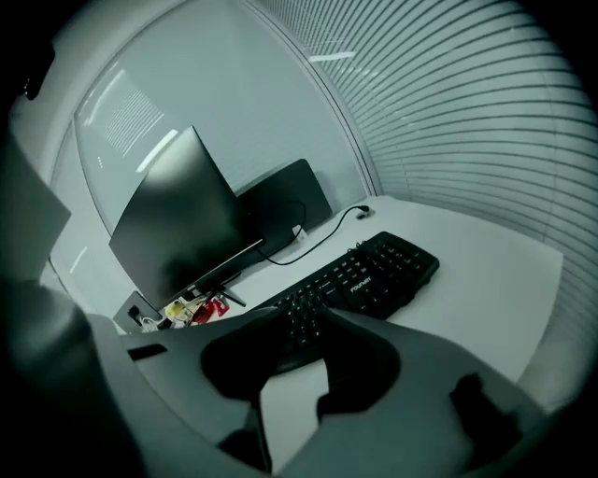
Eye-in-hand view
- Can you tell how far the spot at x=313, y=227 is from the camera?
A. 532 mm
B. 1034 mm
- A
- Can you tell how far the spot at x=209, y=187 is from the camera?
A. 298 mm
B. 604 mm
C. 2488 mm
D. 1226 mm
- A
- Can you tell how far the spot at x=187, y=184 is from the camera?
A. 541 mm
B. 287 mm
- B
- Can you tell how far the spot at x=357, y=161 is from the camera?
A. 1863 mm
B. 980 mm
C. 516 mm
D. 272 mm
- C
- Can you tell how far the spot at x=363, y=220 is from the camera?
A. 419 mm
B. 728 mm
- A
